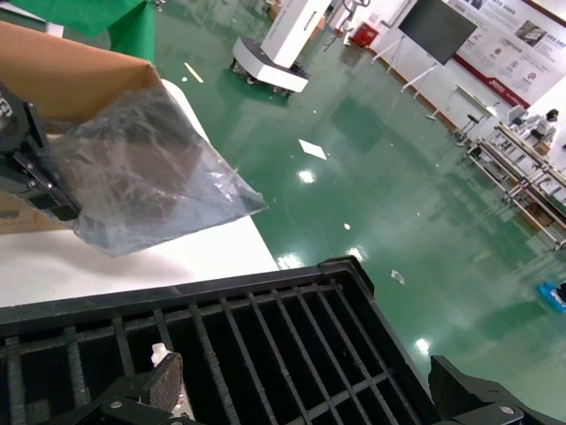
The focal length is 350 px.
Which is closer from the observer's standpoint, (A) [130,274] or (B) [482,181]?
(A) [130,274]

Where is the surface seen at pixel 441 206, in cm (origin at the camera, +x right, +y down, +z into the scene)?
(171.3, -8.8, 377.3)

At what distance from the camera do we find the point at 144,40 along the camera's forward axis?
52.77 inches

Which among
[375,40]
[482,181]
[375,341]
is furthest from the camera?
[375,40]

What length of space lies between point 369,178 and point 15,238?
300.3cm

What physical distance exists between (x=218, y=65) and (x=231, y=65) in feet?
0.66

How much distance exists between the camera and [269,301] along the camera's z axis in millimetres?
442

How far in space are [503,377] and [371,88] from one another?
15.898 feet

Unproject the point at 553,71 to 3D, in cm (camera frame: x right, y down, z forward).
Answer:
(450.5, -240.8, 575.5)

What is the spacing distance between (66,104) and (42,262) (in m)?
0.29

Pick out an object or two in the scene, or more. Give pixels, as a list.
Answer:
- packaging (141, 176)

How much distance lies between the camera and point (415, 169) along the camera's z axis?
13.632 feet

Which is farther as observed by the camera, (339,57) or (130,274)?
(339,57)

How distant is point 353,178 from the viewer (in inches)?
119.02

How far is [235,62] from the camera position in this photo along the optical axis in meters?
3.19

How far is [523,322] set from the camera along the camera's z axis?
9.558 feet

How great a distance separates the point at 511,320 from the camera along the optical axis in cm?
282.7

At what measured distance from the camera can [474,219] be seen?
161.88 inches
